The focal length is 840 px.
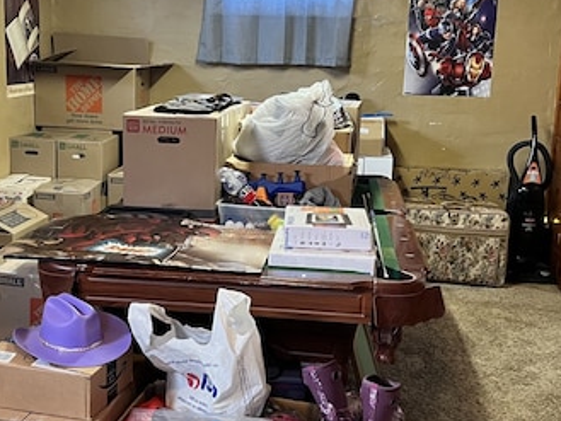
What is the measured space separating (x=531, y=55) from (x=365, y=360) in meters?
2.91

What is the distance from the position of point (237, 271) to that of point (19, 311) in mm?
1592

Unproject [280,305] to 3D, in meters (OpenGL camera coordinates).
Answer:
(0.00, -0.27, -2.39)

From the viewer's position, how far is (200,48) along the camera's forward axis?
5.61 meters

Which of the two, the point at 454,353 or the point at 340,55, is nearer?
the point at 454,353

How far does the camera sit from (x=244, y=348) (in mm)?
2287

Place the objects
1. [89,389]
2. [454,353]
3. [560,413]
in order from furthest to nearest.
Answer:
[454,353] > [560,413] > [89,389]

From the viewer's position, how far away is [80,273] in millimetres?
2495

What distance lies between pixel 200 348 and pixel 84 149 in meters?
2.87

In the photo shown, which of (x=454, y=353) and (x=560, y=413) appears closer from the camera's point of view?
(x=560, y=413)

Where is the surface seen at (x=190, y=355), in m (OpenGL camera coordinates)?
(-0.25, -0.41, -2.33)

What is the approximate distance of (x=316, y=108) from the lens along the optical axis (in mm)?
3493

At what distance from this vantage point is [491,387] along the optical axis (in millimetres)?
3744

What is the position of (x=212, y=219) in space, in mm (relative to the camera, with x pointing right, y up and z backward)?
(-258, -32, -3139)

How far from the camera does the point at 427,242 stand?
5326mm

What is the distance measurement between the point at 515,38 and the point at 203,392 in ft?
13.1

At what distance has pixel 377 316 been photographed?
2.36m

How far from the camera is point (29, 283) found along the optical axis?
3600 mm

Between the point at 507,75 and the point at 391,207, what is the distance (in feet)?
8.08

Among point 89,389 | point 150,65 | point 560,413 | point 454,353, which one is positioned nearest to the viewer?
point 89,389

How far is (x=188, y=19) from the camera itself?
5.63m

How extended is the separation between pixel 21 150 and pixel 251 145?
78.5 inches

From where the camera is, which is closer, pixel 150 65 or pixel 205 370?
pixel 205 370
